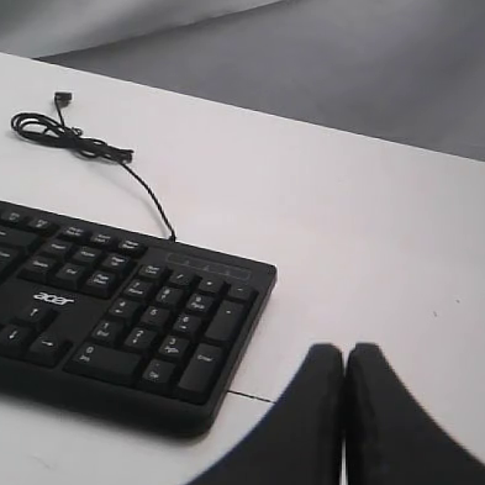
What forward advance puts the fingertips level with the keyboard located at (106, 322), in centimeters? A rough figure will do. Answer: 20 centimeters
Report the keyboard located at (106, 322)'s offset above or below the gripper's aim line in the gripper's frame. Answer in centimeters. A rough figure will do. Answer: down by 8 centimeters
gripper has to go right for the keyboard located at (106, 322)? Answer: no
